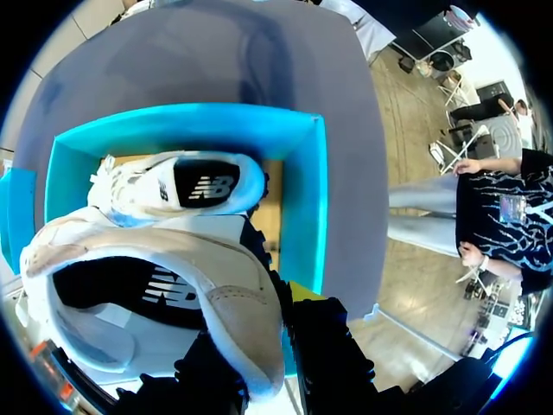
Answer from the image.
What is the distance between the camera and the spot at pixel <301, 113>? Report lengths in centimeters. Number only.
15.3
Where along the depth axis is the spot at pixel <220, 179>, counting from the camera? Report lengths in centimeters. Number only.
22.6
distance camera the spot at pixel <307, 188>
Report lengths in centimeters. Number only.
18.7
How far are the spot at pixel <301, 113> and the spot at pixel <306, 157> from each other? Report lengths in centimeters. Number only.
5.0
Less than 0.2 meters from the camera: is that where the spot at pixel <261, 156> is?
no
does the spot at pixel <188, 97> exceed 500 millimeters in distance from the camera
no
